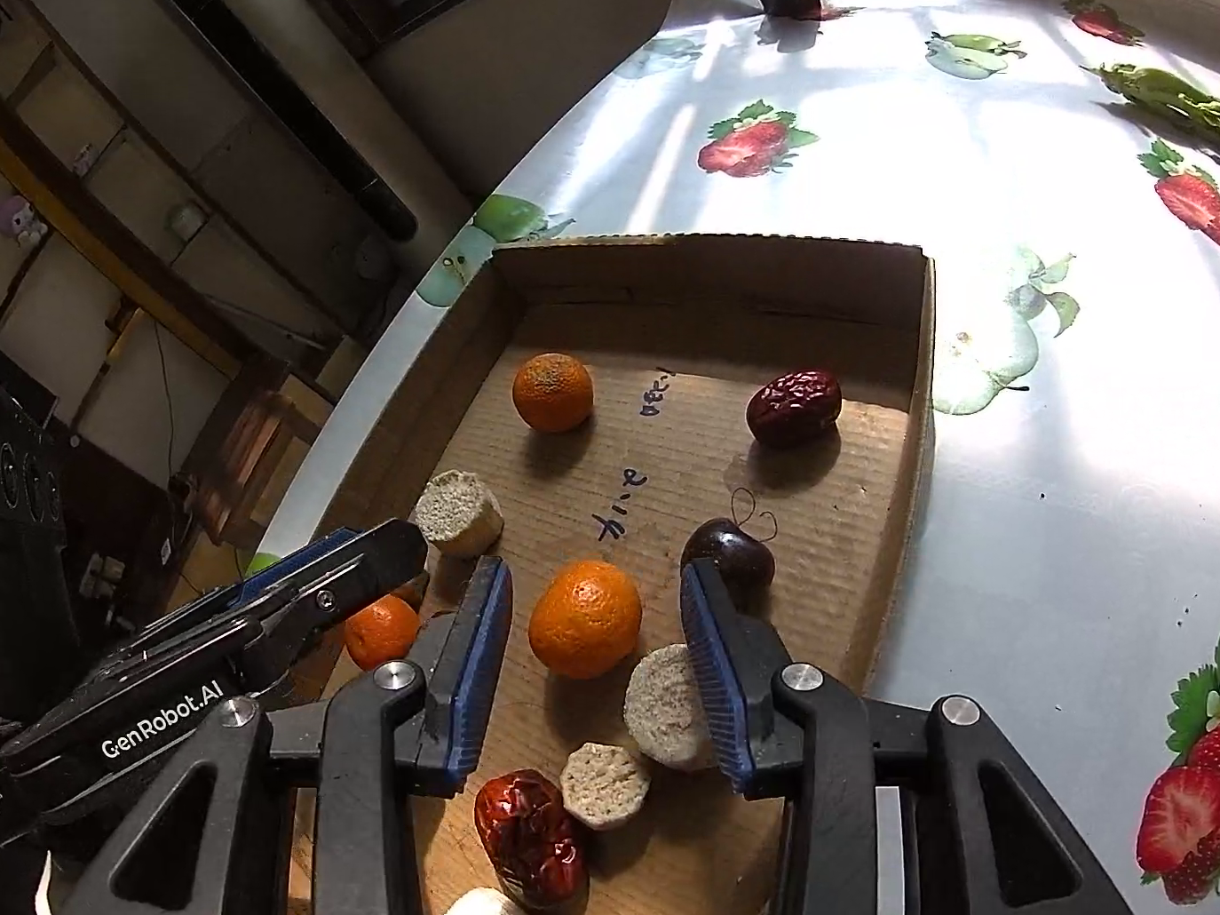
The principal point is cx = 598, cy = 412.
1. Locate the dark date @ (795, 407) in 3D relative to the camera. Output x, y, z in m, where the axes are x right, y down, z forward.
(0.061, -0.007, 0.157)
